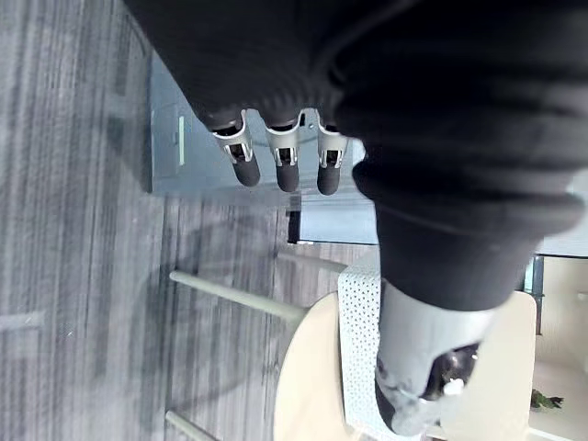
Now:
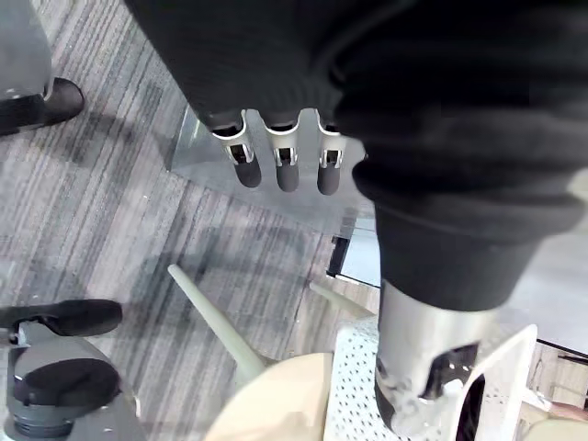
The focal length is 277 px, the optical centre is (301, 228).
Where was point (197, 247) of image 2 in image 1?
[186, 251]
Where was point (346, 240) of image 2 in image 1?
[298, 212]
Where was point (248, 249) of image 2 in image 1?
[226, 241]
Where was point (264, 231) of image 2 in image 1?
[234, 222]
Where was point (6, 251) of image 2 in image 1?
[34, 303]
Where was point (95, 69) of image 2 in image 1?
[58, 116]
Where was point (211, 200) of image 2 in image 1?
[188, 208]
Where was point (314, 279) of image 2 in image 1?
[280, 249]
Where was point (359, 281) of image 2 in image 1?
[313, 241]
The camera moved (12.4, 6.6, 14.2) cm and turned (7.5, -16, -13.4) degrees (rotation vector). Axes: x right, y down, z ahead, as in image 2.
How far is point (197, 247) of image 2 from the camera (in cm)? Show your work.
In image 1: (186, 251)
Lens distortion: small
Corrected for the turn = (186, 251) rotated by (-7.5, 16, 13.4) degrees = (262, 268)
Parallax in x = 262 − 197 = 65 px
Pixels from centre = 262 − 301 = -39 px
Depth = (focal length × move right − pixels from centre × move ahead) / parallax = (277 × 12.4 − (-39) × 14.2) / 65 = (3434.8 − (-553.8)) / 65 = 3988.6 / 65 = 61.4 cm
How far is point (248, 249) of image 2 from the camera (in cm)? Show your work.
In image 1: (226, 241)
Lens distortion: small
Corrected for the turn = (226, 241) rotated by (-7.5, 16, 13.4) degrees = (299, 268)
Parallax in x = 299 − 248 = 51 px
Pixels from centre = 299 − 301 = -2 px
Depth = (focal length × move right − pixels from centre × move ahead) / parallax = (277 × 12.4 − (-2) × 14.2) / 51 = (3434.8 − (-28.4)) / 51 = 3463.2 / 51 = 67.9 cm
